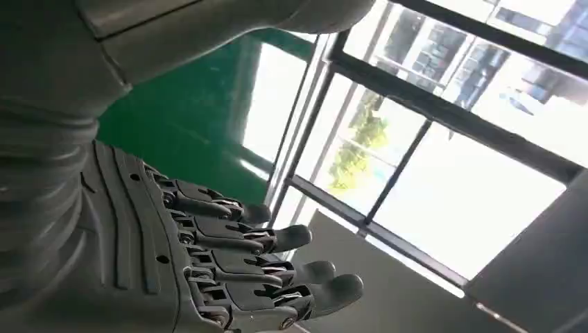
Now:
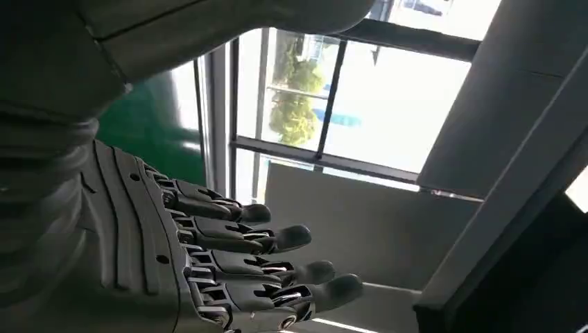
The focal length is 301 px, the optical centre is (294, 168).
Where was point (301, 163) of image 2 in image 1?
[347, 222]
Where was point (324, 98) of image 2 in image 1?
[391, 166]
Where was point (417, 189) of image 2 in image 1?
[461, 295]
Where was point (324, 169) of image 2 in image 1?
[367, 236]
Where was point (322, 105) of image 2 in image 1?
[386, 171]
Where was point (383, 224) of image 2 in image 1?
[411, 317]
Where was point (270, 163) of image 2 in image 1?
[317, 211]
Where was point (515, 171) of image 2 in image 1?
out of view
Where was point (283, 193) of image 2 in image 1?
[318, 244]
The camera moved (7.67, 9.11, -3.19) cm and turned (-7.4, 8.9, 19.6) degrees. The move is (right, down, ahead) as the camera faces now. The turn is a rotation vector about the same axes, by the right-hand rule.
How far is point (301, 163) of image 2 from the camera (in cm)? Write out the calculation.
Match in image 1: (347, 222)
Lens distortion: small
Corrected for the turn = (347, 222) rotated by (7.4, -8.9, -19.6) degrees = (308, 170)
Disparity in x = 308 - 301 = 7 px, too small to triangulate
Depth: about 363.0 cm
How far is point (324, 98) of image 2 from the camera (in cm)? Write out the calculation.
Match in image 1: (391, 166)
Lens distortion: small
Corrected for the turn = (391, 166) rotated by (7.4, -8.9, -19.6) degrees = (331, 104)
Disparity in x = 331 - 324 = 7 px, too small to triangulate
Depth: about 324.2 cm
